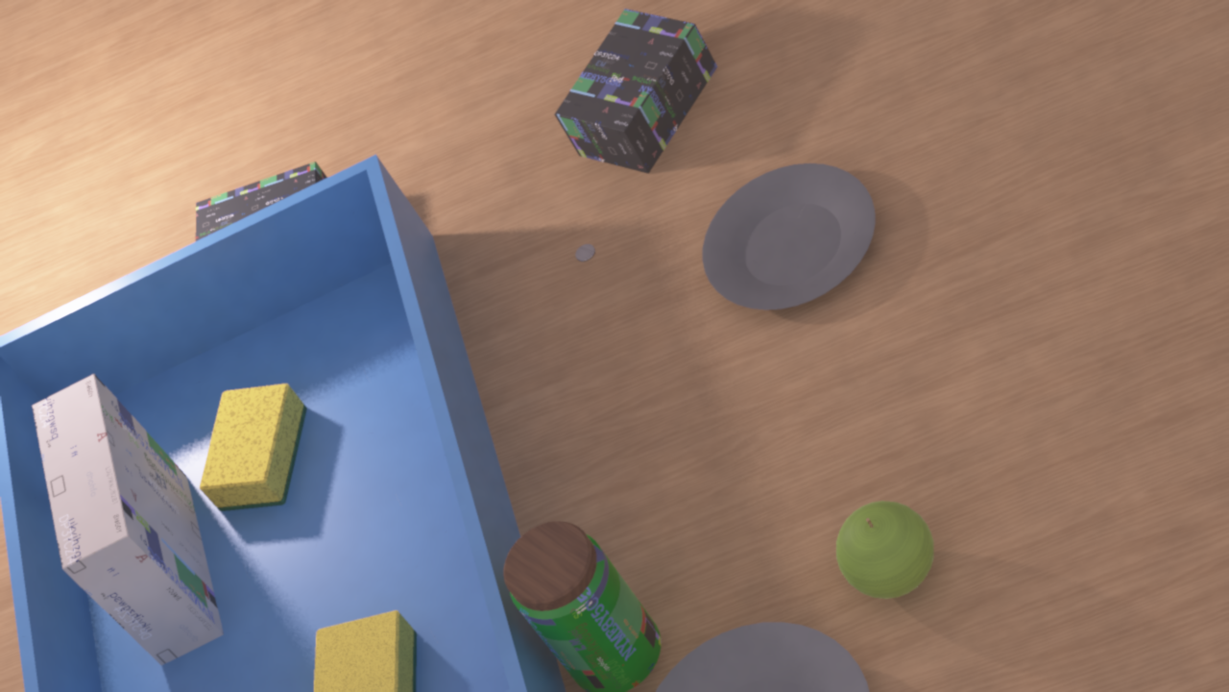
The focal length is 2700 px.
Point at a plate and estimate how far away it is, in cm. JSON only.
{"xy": [788, 236], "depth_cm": 230.7}
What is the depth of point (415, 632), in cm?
220.6
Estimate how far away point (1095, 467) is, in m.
2.063
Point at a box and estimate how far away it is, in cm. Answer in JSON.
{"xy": [126, 521], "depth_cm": 217.9}
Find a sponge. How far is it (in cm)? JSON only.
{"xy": [253, 448], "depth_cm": 234.4}
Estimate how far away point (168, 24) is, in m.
2.794
